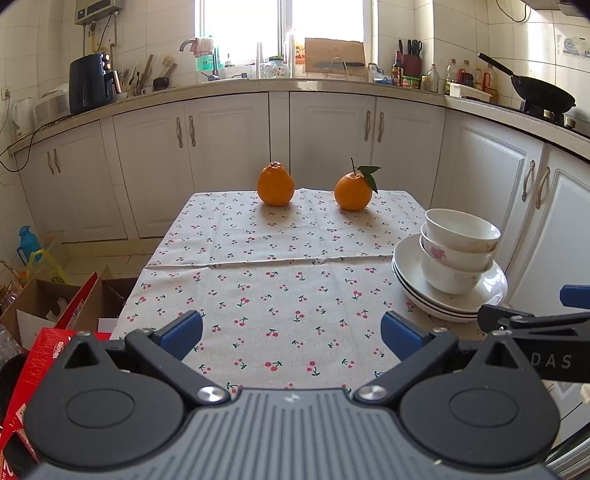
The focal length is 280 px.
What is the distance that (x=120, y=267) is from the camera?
52.42 inches

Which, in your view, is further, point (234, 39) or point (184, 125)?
point (234, 39)

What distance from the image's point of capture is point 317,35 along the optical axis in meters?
1.316

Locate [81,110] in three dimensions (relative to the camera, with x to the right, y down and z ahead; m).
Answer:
(-1.053, -0.691, 0.938)

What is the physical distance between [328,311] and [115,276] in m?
1.362

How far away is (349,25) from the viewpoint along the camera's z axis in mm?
1280

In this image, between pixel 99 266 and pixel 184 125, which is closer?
pixel 184 125

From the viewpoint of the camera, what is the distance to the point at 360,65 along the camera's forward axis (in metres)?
1.309

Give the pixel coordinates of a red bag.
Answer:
[44, 332]

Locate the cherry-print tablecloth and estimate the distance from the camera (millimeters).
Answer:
[257, 273], 407 millimeters

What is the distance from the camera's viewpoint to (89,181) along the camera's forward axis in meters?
1.144

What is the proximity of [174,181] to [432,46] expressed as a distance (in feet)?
5.188

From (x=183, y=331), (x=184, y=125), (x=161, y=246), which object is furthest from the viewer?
(x=184, y=125)

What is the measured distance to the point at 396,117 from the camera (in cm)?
110.0

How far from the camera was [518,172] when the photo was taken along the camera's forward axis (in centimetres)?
67.7

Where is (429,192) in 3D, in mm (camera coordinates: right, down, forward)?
(736, -297, 1319)

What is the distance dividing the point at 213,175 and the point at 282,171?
0.760m

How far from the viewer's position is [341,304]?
353 millimetres

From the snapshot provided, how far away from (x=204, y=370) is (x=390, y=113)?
1239mm
